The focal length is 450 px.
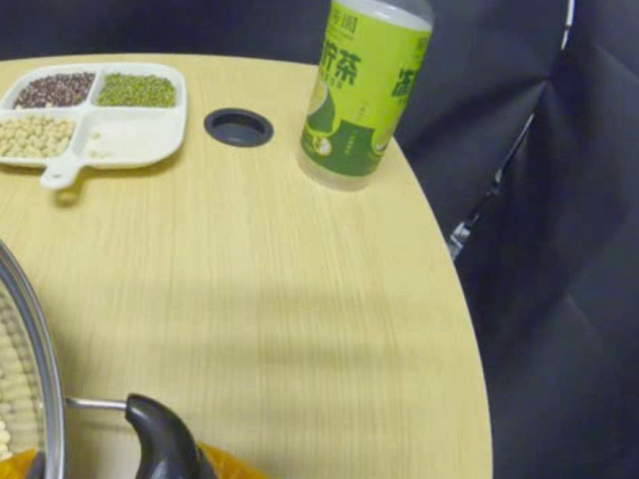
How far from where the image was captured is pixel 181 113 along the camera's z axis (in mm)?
321

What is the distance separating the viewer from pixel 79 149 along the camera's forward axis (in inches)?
10.62

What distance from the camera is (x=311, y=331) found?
241 millimetres

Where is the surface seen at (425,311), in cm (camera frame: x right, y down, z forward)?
(7.2, 4.8, 27.8)

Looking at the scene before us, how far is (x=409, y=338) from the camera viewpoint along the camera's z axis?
10.25 inches

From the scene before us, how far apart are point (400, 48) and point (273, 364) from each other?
21.2 centimetres

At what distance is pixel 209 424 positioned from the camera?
188mm

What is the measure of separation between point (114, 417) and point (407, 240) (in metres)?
0.232

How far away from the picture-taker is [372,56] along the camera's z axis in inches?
9.37

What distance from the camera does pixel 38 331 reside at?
0.111 metres

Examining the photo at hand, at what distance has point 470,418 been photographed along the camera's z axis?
0.240 m

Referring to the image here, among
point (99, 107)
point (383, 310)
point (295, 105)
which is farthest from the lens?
point (295, 105)

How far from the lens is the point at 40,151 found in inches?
10.16

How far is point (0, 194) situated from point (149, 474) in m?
0.252

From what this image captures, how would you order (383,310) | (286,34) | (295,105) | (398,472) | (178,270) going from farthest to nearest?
(286,34) > (295,105) > (383,310) > (178,270) > (398,472)

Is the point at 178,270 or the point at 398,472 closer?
the point at 398,472

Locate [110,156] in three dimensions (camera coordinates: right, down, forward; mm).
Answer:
(-140, -69, 275)

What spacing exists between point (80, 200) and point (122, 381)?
146 millimetres

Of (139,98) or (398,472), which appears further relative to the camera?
(139,98)

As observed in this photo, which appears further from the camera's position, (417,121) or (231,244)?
(417,121)

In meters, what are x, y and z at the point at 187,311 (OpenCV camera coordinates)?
(-0.071, 0.044, 0.225)

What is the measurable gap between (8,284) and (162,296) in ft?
0.357

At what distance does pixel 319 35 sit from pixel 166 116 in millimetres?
367
